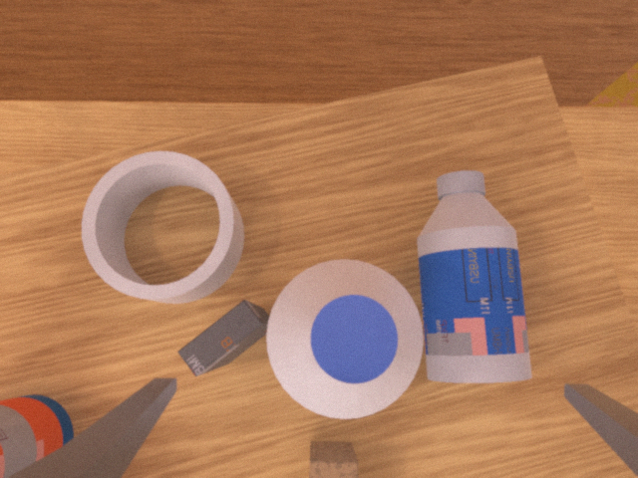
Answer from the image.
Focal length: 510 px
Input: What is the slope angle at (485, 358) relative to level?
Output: 8 deg.
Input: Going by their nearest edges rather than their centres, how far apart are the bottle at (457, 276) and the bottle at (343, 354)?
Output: 0.8 inches.
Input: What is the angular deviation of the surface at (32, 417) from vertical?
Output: 0 deg.
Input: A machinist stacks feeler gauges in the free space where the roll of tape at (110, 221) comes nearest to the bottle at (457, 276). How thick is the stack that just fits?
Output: 4.6 inches.
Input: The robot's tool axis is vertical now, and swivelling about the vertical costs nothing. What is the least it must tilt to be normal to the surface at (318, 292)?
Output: 58 deg.
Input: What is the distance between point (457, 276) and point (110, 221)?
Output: 8.7 inches.
